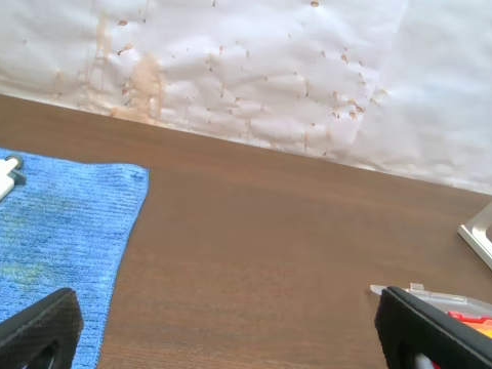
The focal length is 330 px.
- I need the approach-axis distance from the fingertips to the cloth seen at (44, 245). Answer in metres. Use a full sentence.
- The gripper's remaining advance to be level with the cloth seen at (44, 245) is 0.173 metres.
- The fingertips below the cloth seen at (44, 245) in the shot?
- Yes.
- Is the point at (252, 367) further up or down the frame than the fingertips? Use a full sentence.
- The point at (252, 367) is further down in the frame.
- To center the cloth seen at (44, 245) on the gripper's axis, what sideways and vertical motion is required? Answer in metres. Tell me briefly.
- Go 0.178 metres to the left and 0.116 metres down.
